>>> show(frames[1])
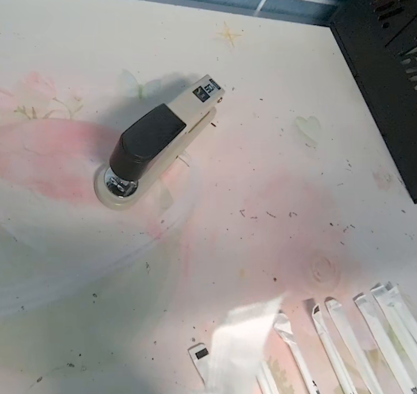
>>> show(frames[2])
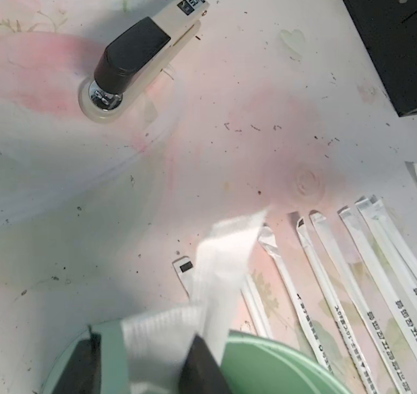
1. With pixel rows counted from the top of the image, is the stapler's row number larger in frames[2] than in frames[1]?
No.
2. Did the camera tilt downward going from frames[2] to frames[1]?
No.
